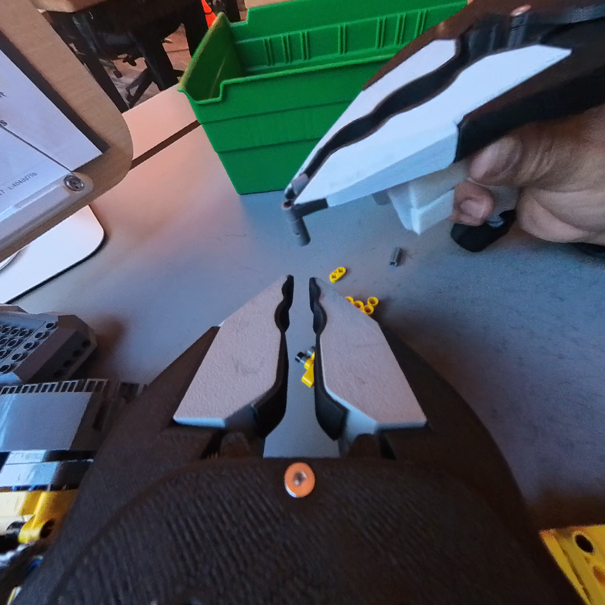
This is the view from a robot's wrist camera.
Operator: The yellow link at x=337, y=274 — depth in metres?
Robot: 0.209 meters
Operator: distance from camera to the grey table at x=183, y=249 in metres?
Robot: 0.251 meters
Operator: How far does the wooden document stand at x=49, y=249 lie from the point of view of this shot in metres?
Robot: 0.268 meters
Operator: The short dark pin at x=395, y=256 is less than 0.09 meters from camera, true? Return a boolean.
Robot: False
